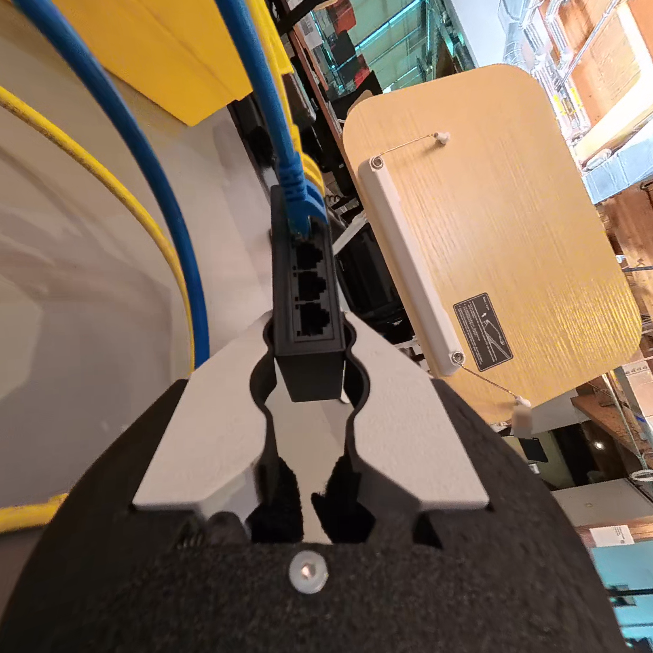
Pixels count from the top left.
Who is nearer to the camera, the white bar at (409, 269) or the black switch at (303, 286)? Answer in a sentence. Between the white bar at (409, 269) and the black switch at (303, 286), the one closer to the camera is the black switch.
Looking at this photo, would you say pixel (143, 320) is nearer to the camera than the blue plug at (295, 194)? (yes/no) No.
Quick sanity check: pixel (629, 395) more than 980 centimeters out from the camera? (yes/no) No.
